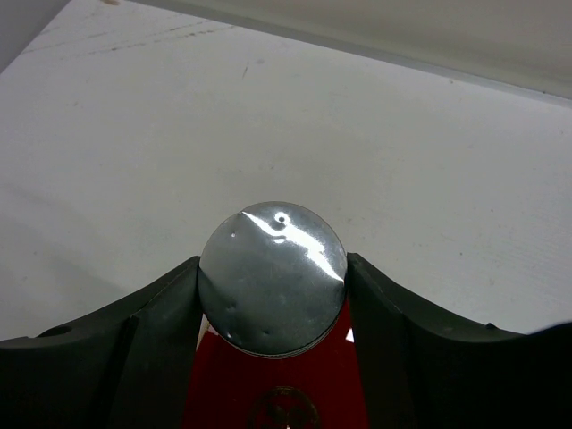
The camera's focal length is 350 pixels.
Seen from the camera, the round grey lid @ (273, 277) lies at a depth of 5.1in.
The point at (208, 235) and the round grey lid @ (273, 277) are 8.2in apart.
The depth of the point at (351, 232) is 12.5in.
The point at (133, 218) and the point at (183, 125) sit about 4.5in from each other.
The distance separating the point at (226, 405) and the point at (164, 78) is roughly 13.9in.
